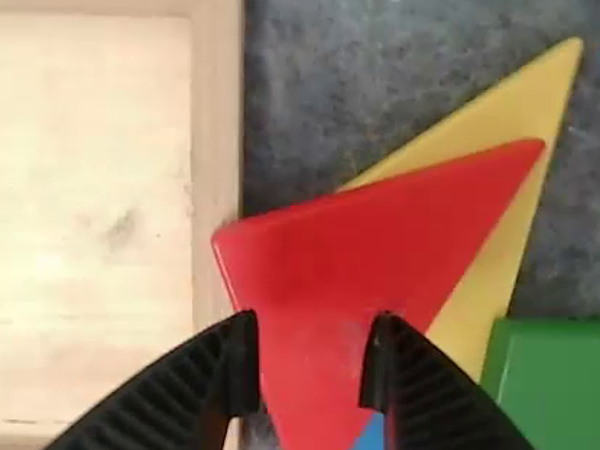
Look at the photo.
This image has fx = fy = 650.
Query: From where this photo was taken, how far away is the surface at [596, 303] (m)? Number only.
Result: 0.151
Query: Please report the distance between the lens and the surface at [380, 6]. In m, please. Number only.
Result: 0.139
Query: Depth of the red triangle @ [392, 245] from the viewer (m)? Number only.
Result: 0.137
Query: dist the surface at [149, 48] to the red triangle @ [392, 245] (m)? Number only.
Result: 0.068
Query: how far away is the surface at [73, 300] from the camera in this shot
In m, please. Number only.
Result: 0.155
Query: How far is the surface at [255, 287] from me, looking through this camera (m)? Number only.
Result: 0.138
Query: Work out how far the surface at [149, 48] is from the camera's viewpoint. In m, please. Number only.
Result: 0.142
